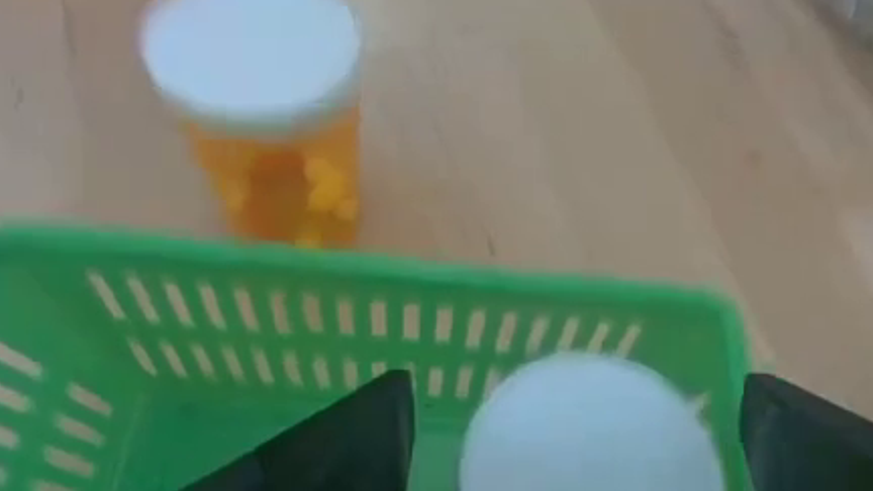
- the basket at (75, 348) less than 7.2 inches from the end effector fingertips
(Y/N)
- Y.
